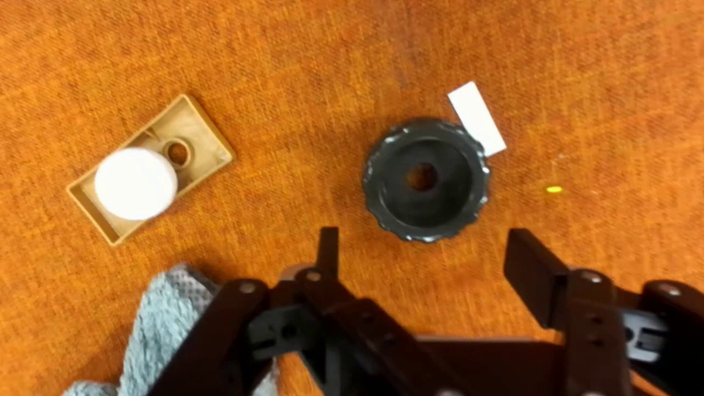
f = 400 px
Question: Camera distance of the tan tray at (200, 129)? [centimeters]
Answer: Around 22.2 cm.

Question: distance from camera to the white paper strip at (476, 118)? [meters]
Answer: About 0.208 m.

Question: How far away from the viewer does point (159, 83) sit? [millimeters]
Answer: 220 mm from the camera.

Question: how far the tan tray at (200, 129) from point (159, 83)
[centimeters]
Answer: About 3.3 cm apart.

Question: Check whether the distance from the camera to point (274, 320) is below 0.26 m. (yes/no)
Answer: yes

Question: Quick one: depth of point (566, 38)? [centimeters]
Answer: 19.6 cm.

